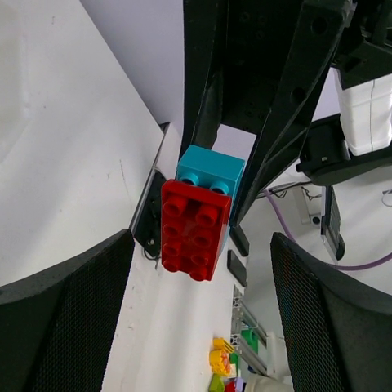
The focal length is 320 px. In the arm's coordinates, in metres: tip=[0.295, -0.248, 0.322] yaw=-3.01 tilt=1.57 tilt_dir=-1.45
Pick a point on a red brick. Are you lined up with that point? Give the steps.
Red brick: pixel (193, 231)
Where the gripper would land if lowered vertically: (200, 235)
Offset right in the picture: about 0.004 m
Offset up in the picture: about 0.007 m
Picture right, in the arm's axes = (cos(yaw), sin(yaw)) = (cos(-3.01), sin(-3.01)) = (-0.991, -0.131)
Picture up, in the arm's axes = (-sin(yaw), cos(yaw)) = (0.131, -0.991)
Move = offset right * picture right + offset up * picture up = 0.004 * (-0.991, -0.131) + 0.007 * (0.131, -0.991) = (-0.003, -0.007) m
New position = tip + move = (0.295, -0.248) + (-0.003, -0.007) = (0.292, -0.255) m
Length of the move = sqrt((-0.003)^2 + (-0.007)^2) = 0.008 m
Lined up (within 0.02 m)? 0.008 < 0.02, so yes
